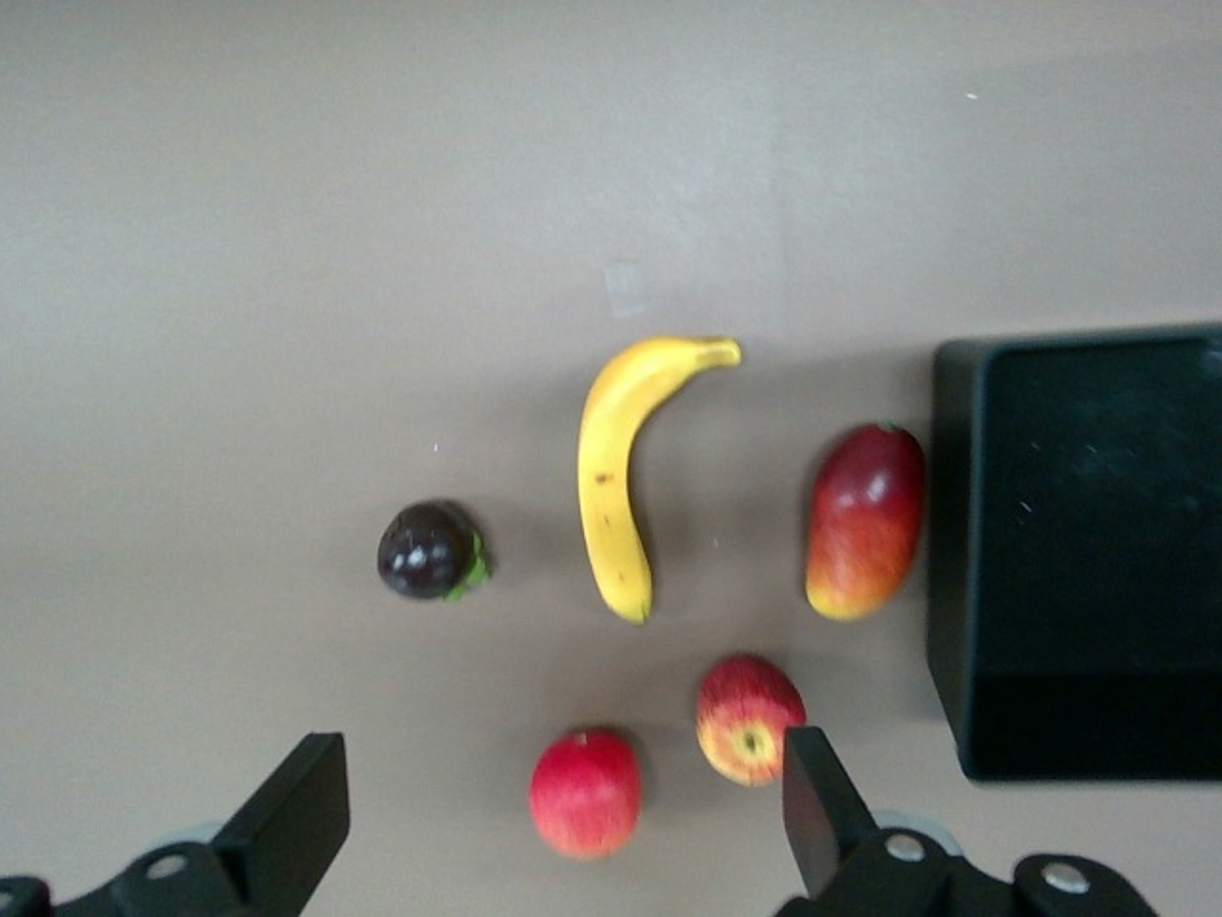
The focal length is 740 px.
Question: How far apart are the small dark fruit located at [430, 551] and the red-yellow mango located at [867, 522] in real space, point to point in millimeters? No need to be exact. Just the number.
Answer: 257

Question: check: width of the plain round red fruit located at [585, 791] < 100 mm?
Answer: Yes.

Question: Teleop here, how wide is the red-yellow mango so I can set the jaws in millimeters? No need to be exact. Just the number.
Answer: 61

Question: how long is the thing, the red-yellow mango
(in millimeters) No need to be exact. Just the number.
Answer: 114

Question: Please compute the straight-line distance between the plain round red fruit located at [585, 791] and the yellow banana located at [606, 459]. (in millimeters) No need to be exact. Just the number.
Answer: 217

